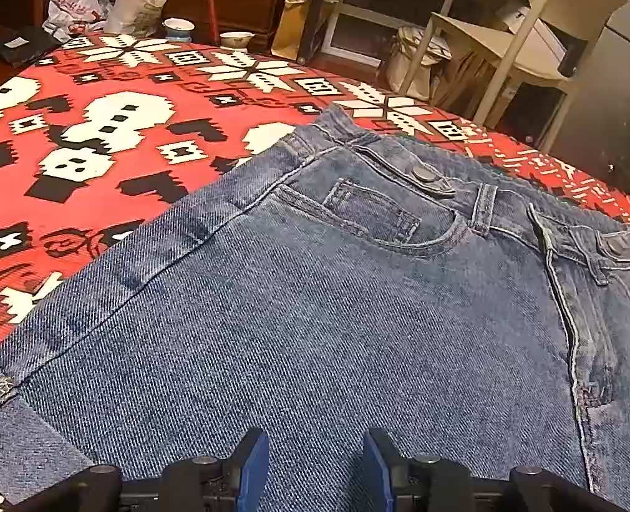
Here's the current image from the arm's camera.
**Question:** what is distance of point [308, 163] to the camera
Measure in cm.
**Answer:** 28.9 centimeters

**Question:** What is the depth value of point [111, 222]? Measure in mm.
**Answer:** 237 millimeters

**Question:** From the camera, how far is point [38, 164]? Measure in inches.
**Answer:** 10.3 inches

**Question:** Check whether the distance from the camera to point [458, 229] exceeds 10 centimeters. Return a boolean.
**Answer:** True

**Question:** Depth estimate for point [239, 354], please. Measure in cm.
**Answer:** 18.7 centimeters

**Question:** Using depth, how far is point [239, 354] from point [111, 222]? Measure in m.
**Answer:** 0.112 meters

